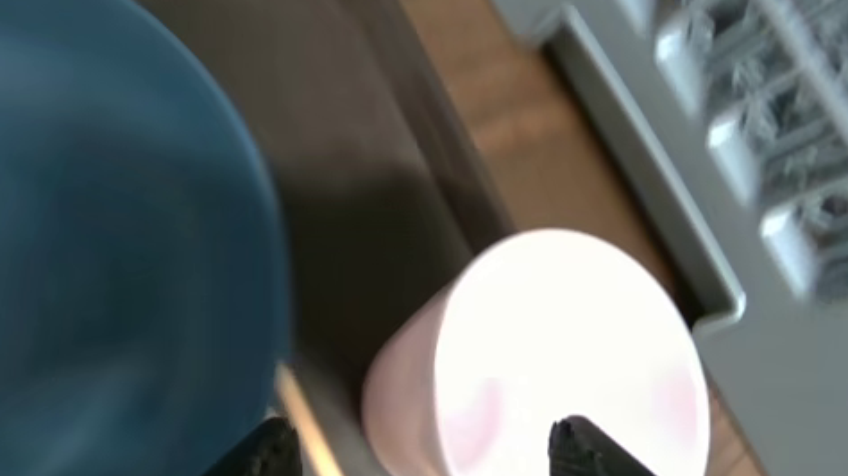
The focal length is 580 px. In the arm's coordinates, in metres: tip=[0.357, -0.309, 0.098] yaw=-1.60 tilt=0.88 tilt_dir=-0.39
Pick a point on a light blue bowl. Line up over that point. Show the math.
Light blue bowl: at (68, 294)
Going straight down, the gripper lands at: (289, 448)
Error right in the image: about -0.070 m
Error up in the image: about 0.043 m
Image right, in the arm's axes = (cos(yaw), sin(yaw)) = (cos(-1.60), sin(-1.60)) = (-0.029, -1.000)
Image up, in the arm's axes = (-sin(yaw), cos(yaw)) = (1.000, -0.029)
Move = error right * image right + error up * image up = -0.070 * (-0.029, -1.000) + 0.043 * (1.000, -0.029) = (0.045, 0.069) m
New position = tip + move = (0.357, -0.309) + (0.045, 0.069) = (0.402, -0.240) m
Length of the move = sqrt(0.045^2 + 0.069^2) = 0.082 m
Lined up before the move (within 0.02 m)? 0.082 >= 0.02, so no
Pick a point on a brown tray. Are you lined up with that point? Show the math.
Brown tray: at (279, 8)
Going straight down, the gripper lands at: (289, 448)
Error right in the image: about -0.020 m
Error up in the image: about 0.165 m
Image right, in the arm's axes = (cos(yaw), sin(yaw)) = (cos(-1.60), sin(-1.60)) = (-0.029, -1.000)
Image up, in the arm's axes = (-sin(yaw), cos(yaw)) = (1.000, -0.029)
Move = error right * image right + error up * image up = -0.020 * (-0.029, -1.000) + 0.165 * (1.000, -0.029) = (0.166, 0.015) m
New position = tip + move = (0.357, -0.309) + (0.166, 0.015) = (0.523, -0.294) m
Length of the move = sqrt(0.166^2 + 0.015^2) = 0.167 m
Lined up (within 0.02 m)? 0.167 >= 0.02, so no
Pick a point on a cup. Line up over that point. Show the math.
Cup: at (589, 324)
Going straight down, the gripper lands at: (289, 448)
Error right in the image: about 0.064 m
Error up in the image: about 0.033 m
Image right, in the arm's axes = (cos(yaw), sin(yaw)) = (cos(-1.60), sin(-1.60)) = (-0.029, -1.000)
Image up, in the arm's axes = (-sin(yaw), cos(yaw)) = (1.000, -0.029)
Move = error right * image right + error up * image up = 0.064 * (-0.029, -1.000) + 0.033 * (1.000, -0.029) = (0.031, -0.065) m
New position = tip + move = (0.357, -0.309) + (0.031, -0.065) = (0.388, -0.374) m
Length of the move = sqrt(0.031^2 + (-0.065)^2) = 0.072 m
Lined up before the move (within 0.02 m)? 0.072 >= 0.02, so no
